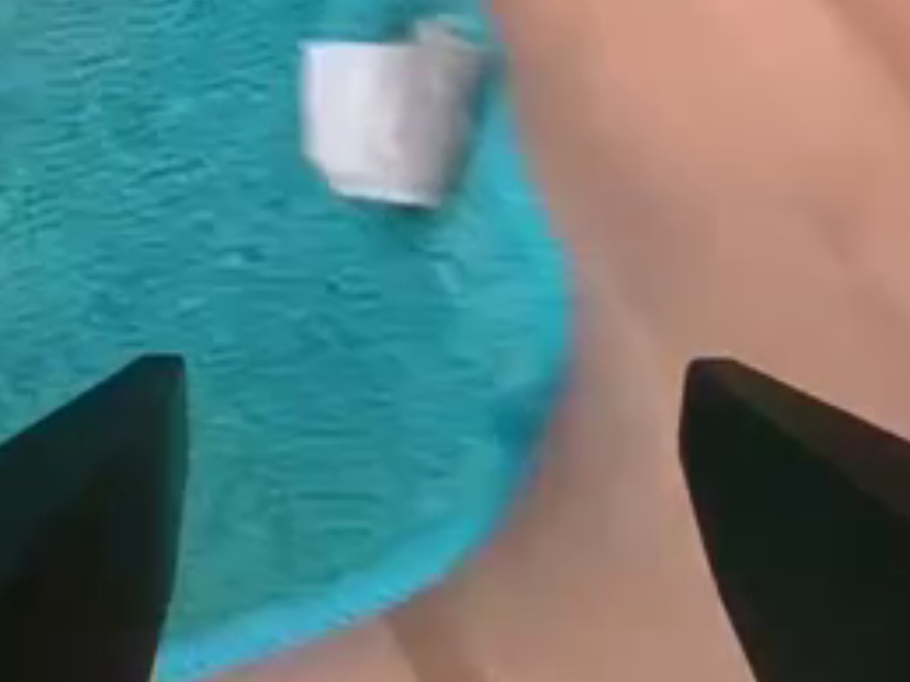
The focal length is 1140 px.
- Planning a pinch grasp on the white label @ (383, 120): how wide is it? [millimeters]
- 23 millimeters
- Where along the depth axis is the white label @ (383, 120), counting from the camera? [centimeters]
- 15.4 centimeters
